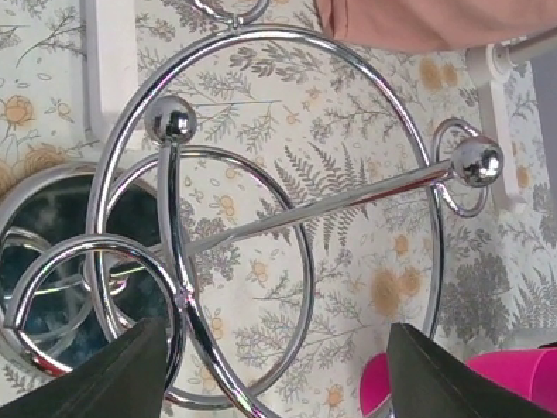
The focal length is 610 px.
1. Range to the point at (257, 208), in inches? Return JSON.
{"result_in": 19.8}
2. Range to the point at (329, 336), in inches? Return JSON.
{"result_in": 20.7}
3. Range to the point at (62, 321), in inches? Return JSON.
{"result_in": 14.3}
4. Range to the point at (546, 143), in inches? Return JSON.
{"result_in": 34.8}
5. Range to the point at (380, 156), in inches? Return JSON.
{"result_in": 24.2}
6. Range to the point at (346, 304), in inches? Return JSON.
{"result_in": 21.5}
